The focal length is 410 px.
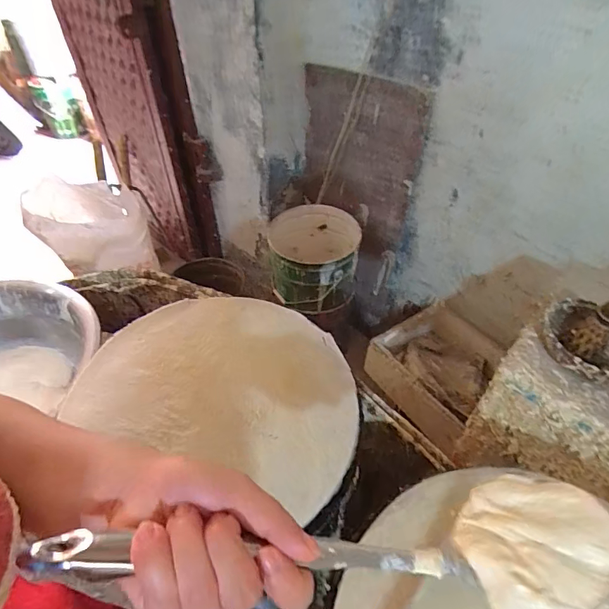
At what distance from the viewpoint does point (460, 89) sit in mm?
1080

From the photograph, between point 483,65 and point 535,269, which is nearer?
point 483,65

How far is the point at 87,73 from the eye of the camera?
1.82 metres

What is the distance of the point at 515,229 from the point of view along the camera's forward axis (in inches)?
47.92

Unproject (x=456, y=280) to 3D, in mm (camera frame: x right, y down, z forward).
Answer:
(534, -83, 1453)

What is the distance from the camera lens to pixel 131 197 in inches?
52.59

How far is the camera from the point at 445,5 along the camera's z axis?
3.271 ft

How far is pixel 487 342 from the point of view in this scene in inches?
56.98

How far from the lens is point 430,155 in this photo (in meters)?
1.26

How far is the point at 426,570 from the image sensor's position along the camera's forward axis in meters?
0.25

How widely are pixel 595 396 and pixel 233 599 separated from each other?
578 mm

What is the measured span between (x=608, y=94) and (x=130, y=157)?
182.6 centimetres

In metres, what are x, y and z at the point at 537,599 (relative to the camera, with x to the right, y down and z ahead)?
(0.135, 0.171, 0.240)

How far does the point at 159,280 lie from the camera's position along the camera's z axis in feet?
3.20

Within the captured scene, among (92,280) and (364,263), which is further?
(364,263)

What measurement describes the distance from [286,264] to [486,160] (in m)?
0.64

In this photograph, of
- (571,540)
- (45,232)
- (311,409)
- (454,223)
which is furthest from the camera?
(454,223)

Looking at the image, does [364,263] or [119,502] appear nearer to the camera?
[119,502]

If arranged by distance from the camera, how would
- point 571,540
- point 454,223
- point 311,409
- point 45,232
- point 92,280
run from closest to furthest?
point 571,540 < point 311,409 < point 92,280 < point 45,232 < point 454,223

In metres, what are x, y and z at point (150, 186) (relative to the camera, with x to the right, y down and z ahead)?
(-0.710, -0.543, 1.906)

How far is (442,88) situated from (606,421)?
0.92 m

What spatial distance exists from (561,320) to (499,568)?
0.50 metres
